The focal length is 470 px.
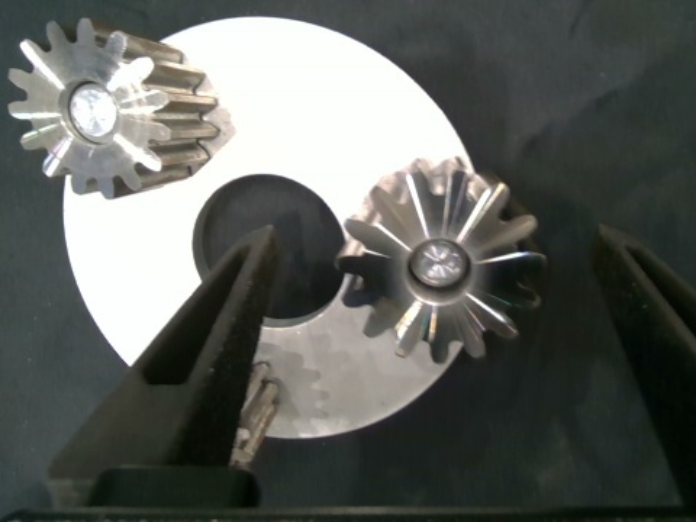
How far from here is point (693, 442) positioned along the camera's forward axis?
0.259ft

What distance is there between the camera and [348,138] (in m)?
0.136

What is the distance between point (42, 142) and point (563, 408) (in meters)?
0.172

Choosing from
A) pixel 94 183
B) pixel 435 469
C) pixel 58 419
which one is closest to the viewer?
pixel 94 183

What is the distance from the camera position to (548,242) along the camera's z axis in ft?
0.461

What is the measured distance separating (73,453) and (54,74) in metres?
0.091

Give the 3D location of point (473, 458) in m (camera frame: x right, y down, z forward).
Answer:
(0.046, 0.072, 0.167)

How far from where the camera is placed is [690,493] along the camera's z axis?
81 mm

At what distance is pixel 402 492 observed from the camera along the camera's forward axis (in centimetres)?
17.7

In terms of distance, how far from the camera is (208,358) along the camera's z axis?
0.283 feet

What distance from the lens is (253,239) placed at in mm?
125

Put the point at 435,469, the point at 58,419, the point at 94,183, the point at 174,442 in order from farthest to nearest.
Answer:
the point at 58,419 → the point at 435,469 → the point at 94,183 → the point at 174,442

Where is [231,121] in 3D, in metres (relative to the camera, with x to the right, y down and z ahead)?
(-0.034, -0.041, 0.141)

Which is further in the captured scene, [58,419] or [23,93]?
[58,419]

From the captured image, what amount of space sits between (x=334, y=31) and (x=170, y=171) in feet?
0.199

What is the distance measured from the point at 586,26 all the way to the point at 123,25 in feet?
0.439

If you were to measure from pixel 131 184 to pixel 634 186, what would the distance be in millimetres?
139

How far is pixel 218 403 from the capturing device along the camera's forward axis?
0.284ft

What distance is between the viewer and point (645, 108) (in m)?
0.125

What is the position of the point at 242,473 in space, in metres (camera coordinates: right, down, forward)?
(-0.014, 0.029, 0.066)

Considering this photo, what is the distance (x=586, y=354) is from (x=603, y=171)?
0.060 meters

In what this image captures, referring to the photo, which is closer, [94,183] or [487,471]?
[94,183]
